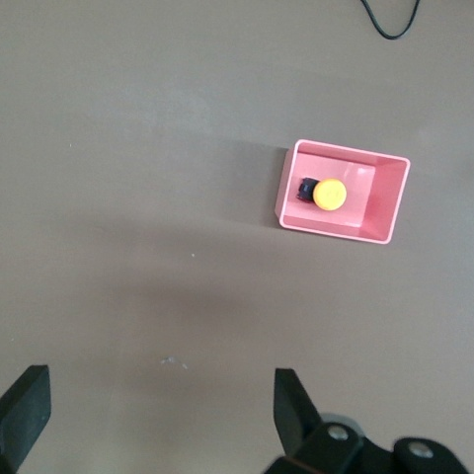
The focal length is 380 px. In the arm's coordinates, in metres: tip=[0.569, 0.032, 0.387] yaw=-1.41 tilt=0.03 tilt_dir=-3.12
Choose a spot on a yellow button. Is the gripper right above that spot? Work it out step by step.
Yellow button: pixel (330, 192)
Where the gripper would land: (182, 239)
Error right in the picture ≈ 0.179 m
Error up in the picture ≈ 0.068 m
Picture right, in the arm's axes = (cos(yaw), sin(yaw)) = (cos(-1.41), sin(-1.41)) = (0.160, -0.987)
Picture up, in the arm's axes = (-sin(yaw), cos(yaw)) = (0.987, 0.160)
Move = error right · picture right + error up · picture up = 0.179 · (0.160, -0.987) + 0.068 · (0.987, 0.160) = (0.096, -0.166) m
Goal = tip + move = (0.569, 0.032) + (0.096, -0.166) = (0.665, -0.134) m
Length of the move = √(0.096² + (-0.166)²) = 0.192 m
Lined up (within 0.02 m)? 0.192 ≥ 0.02, so no
